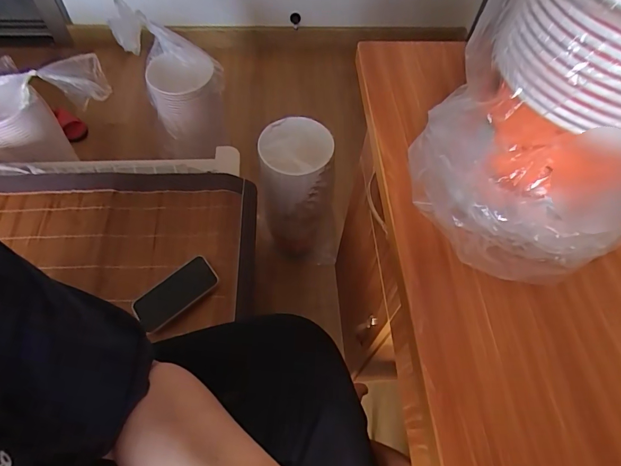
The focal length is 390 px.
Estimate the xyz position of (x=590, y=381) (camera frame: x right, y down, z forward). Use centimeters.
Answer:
(23.4, 12.4, 32.8)

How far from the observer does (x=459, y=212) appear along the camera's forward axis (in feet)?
1.134

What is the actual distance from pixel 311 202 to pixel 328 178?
69mm

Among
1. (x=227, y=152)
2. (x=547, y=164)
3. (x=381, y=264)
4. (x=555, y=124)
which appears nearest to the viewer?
(x=555, y=124)

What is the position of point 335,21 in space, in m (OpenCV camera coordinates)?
(0.097, -0.818, 1.517)

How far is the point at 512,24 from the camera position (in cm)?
27.6

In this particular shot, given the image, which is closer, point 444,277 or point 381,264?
point 444,277

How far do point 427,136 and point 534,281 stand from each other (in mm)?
162

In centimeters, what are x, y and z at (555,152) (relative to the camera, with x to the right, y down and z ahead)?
(18.3, -6.0, 29.4)

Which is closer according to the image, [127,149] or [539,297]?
[539,297]

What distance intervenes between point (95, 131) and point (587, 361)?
1.423 metres

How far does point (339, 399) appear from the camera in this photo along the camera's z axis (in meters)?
0.455

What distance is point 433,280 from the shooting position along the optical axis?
34.5 centimetres

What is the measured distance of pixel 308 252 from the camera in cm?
115.1

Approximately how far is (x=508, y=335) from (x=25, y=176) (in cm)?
89.4

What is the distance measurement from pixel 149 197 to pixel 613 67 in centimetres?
72.9

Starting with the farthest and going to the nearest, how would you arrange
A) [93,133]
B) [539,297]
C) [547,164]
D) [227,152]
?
[93,133] > [227,152] > [539,297] > [547,164]

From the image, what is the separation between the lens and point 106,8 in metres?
0.884

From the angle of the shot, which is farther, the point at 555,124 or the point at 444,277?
the point at 444,277

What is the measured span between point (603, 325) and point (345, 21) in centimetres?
146.5

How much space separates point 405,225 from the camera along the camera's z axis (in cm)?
38.1

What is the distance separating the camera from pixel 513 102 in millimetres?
276

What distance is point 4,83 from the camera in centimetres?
90.8
